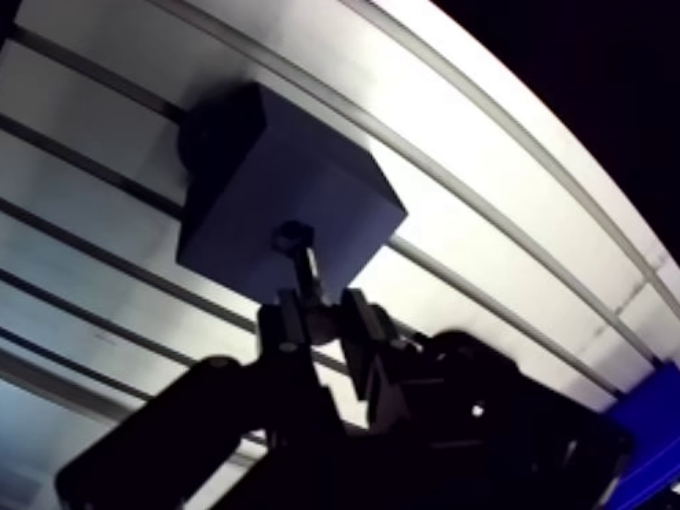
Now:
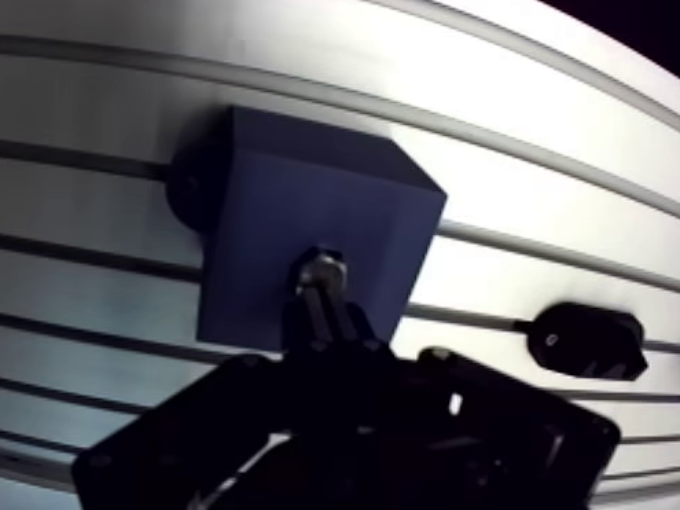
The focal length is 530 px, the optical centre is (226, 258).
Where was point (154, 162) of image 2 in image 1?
[176, 105]
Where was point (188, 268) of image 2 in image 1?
[170, 202]
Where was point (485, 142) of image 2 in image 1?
[442, 180]
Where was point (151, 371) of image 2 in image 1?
[98, 278]
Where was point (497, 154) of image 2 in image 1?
[449, 193]
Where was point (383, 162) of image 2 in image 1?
[364, 171]
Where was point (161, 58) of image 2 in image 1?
[211, 20]
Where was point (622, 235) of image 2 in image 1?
[528, 294]
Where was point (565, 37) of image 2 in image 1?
[538, 123]
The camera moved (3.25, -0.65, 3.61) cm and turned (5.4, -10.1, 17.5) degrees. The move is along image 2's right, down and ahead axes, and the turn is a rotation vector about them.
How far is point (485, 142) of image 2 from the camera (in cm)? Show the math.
In image 1: (442, 180)
Lens distortion: too large to triangulate
Depth: about 23.5 cm
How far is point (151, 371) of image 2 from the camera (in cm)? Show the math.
In image 1: (98, 278)
Lens distortion: small
Without the rotation = (98, 278) rotated by (-5.4, 10.1, -17.5) degrees = (211, 350)
Parallax in x = 211 - 151 = 60 px
Pixels from centre = 211 - 226 = -15 px
Depth = (focal length * move right - pixels from centre * move ahead) / parallax = (530 * 3.25 - (-15) * 3.61) / 60 = (1722.5 - (-54.15)) / 60 = 1776.65 / 60 = 29.6 cm
